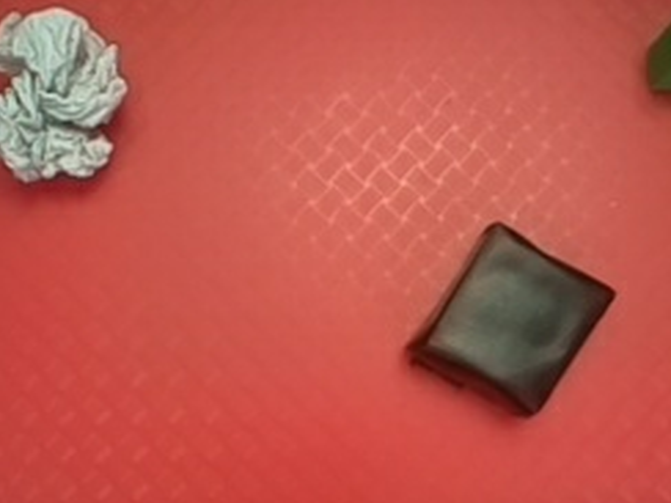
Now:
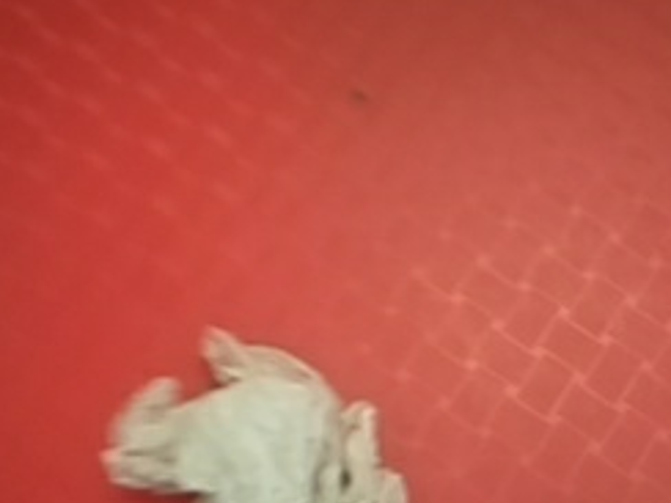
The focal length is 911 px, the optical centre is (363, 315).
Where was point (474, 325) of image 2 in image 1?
[195, 34]
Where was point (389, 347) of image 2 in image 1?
[147, 39]
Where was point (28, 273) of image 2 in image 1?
out of view
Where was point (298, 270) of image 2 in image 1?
out of view
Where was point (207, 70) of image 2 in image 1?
out of view
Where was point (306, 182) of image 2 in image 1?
out of view
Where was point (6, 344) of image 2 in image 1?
out of view
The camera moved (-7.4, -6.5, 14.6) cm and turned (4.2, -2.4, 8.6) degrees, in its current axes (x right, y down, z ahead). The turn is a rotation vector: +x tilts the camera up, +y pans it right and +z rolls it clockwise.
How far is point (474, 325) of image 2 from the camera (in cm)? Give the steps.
Match in image 1: (195, 34)
Lens distortion: small
Corrected for the turn = (195, 34) rotated by (-4.2, 2.4, -8.6) degrees = (203, 132)
Parallax in x = 203 − 474 = -271 px
Pixels from centre = 203 − 363 = -160 px
Depth = (focal length × move right − pixels from centre × move ahead) / parallax = (911 × (-7.4) − (-160) × 14.6) / (-271) = (-6741.4 − (-2336)) / (-271) = -4405.4 / (-271) = 16.3 cm
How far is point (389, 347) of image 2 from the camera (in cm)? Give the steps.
Match in image 1: (147, 39)
Lens distortion: small
Corrected for the turn = (147, 39) rotated by (-4.2, 2.4, -8.6) degrees = (158, 144)
Parallax in x = 158 − 389 = -231 px
Pixels from centre = 158 − 363 = -205 px
Depth = (focal length × move right − pixels from centre × move ahead) / parallax = (911 × (-7.4) − (-205) × 14.6) / (-231) = (-6741.4 − (-2993)) / (-231) = -3748.4 / (-231) = 16.2 cm
